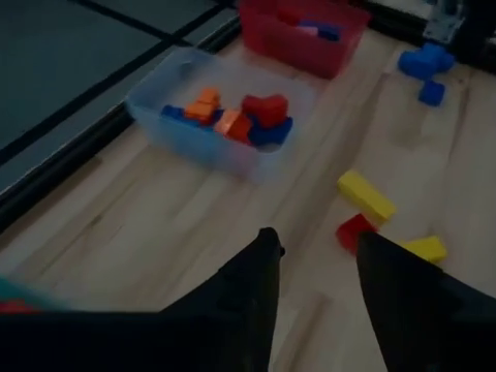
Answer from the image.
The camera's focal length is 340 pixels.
[request] What movement along the gripper's own three axes takes its tips to the orange block at (210, 96)?
[reply] 11.5 cm to the left, 2.1 cm up and 34.2 cm forward
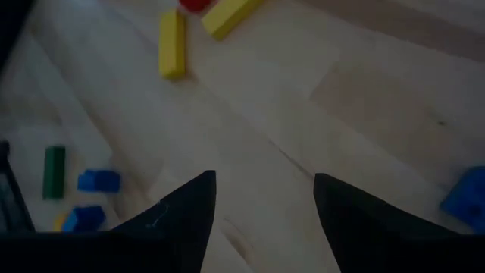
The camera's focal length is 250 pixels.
[request] What movement along the gripper's own three axes takes its tips to the small blue block at (85, 220)?
[reply] 19.4 cm to the left, 13.0 cm down and 13.0 cm forward
